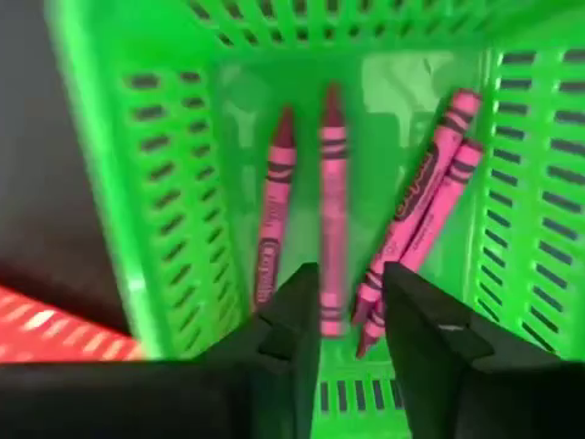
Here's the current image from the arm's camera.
**From where this photo was taken, how far away is point (146, 283), in inches?**
3.5 inches.

**How far away does point (540, 114) sit from the point where this was shot, in inches?**
3.9 inches.

**Find how much deeper point (347, 68) is than point (104, 159) in this image. (in inches)**
1.8 inches.

